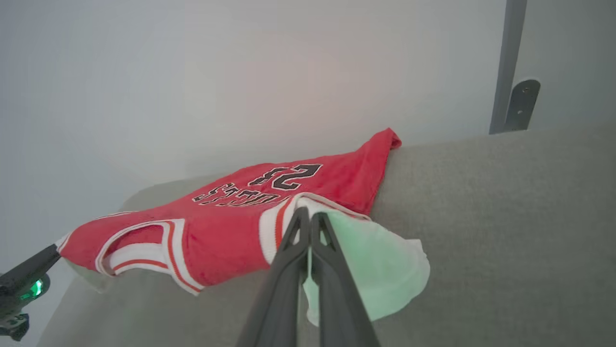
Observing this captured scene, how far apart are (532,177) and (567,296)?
0.403 feet

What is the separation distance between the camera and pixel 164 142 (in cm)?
66.3

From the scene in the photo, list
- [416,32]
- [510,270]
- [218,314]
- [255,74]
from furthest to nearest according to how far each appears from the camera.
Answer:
[255,74] > [416,32] > [218,314] > [510,270]

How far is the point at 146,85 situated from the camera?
526 mm

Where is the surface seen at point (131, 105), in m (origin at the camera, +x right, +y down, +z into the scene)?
(-0.435, -0.168, 0.579)

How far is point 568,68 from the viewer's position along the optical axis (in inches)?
15.02

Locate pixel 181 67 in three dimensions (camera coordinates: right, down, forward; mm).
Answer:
(-255, -215, 480)

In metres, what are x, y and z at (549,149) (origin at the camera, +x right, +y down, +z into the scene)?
(0.279, -0.027, 0.263)

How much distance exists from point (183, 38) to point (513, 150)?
0.547 m

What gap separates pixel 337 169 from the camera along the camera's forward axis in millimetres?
345

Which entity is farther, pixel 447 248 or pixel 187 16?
pixel 187 16

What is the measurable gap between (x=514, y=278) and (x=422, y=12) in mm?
356

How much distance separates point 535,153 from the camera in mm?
265

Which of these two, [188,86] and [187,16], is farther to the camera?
[188,86]

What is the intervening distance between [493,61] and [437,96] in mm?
96

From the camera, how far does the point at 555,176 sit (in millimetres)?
239

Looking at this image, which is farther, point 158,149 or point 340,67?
point 158,149

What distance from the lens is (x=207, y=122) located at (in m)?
0.587

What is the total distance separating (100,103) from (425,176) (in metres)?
0.731

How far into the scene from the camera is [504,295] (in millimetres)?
193

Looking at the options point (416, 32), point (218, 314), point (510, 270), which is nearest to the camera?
point (510, 270)

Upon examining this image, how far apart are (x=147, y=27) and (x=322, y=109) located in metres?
0.363

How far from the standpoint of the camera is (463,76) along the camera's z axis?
1.325 feet
